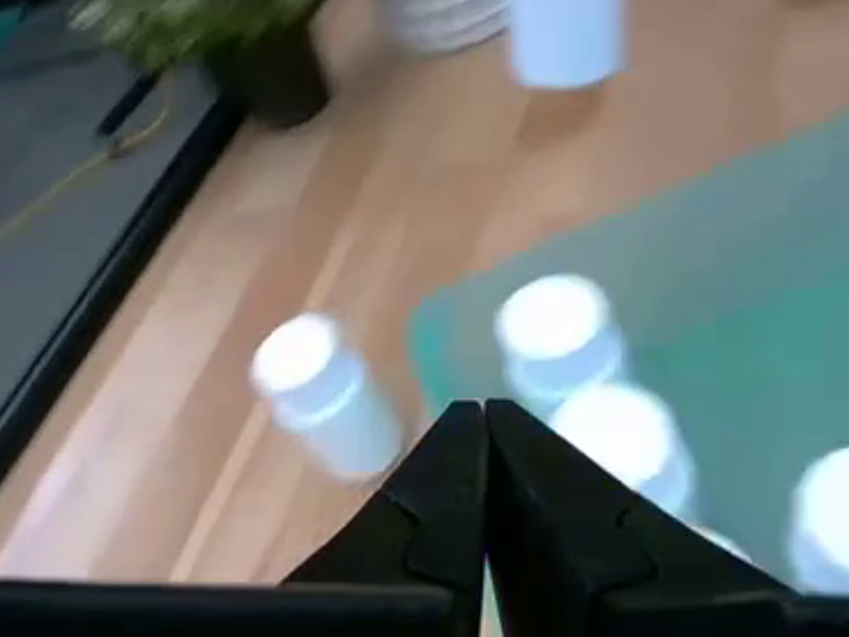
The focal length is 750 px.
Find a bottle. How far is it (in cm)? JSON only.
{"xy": [307, 369], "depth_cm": 27.6}
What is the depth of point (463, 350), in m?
0.287
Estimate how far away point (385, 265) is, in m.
0.407
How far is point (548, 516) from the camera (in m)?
0.069
